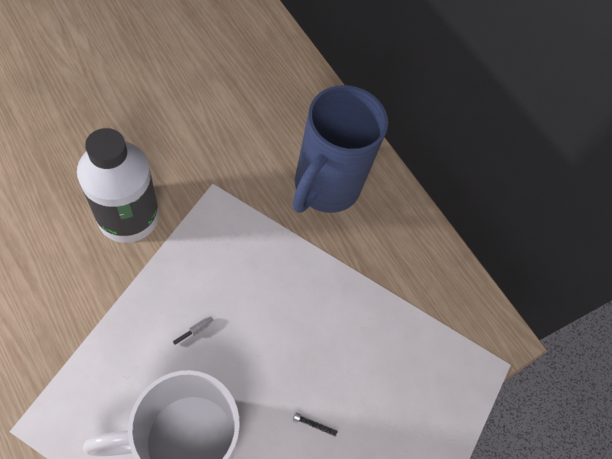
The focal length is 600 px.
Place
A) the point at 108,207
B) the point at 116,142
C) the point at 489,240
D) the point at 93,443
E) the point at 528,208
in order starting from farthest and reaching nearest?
1. the point at 489,240
2. the point at 528,208
3. the point at 108,207
4. the point at 116,142
5. the point at 93,443

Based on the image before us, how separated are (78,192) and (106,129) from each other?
13.4 centimetres

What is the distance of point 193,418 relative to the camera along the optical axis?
1.637ft

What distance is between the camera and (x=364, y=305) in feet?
1.85

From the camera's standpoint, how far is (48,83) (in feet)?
2.07

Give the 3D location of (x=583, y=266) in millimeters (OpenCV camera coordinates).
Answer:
(406, 54, 872)

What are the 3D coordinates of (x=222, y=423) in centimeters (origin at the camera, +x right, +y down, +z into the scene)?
(-7.0, 16.3, 50.0)

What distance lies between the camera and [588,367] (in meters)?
1.35

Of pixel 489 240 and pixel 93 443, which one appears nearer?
pixel 93 443

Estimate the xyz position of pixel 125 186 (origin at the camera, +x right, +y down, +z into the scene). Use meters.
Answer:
(-0.147, -0.035, 0.486)

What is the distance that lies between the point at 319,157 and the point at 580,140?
1.423 feet

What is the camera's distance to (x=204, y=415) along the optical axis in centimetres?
50.1

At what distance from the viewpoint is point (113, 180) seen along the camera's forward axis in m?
0.48

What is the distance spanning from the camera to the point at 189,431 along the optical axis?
1.621 feet

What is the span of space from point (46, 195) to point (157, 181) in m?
0.11

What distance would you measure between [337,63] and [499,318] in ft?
2.58

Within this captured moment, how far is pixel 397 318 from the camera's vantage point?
0.56m

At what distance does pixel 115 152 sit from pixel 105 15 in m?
0.29

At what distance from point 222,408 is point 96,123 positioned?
32.1 centimetres

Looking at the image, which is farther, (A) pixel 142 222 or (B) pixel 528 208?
(B) pixel 528 208

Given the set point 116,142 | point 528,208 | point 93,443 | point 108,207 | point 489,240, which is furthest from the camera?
point 489,240

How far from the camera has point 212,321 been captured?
0.54 meters

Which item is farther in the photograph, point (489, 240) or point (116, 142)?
point (489, 240)
